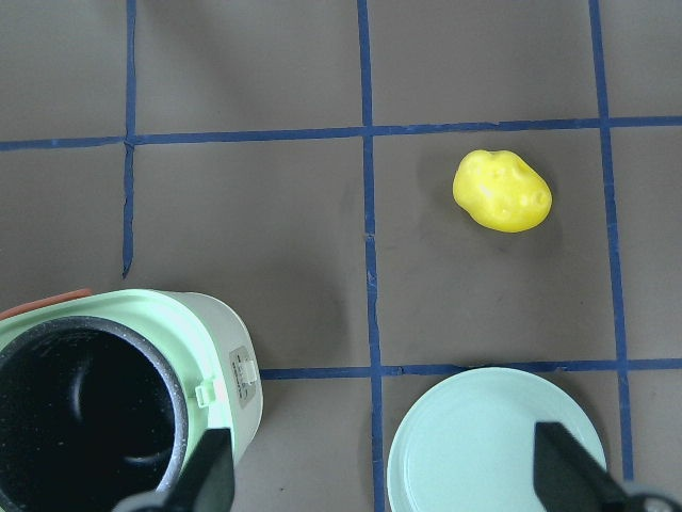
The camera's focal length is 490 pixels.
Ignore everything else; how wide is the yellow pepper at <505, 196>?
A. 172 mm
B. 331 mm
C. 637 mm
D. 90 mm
D

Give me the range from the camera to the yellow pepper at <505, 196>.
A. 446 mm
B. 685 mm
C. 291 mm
A

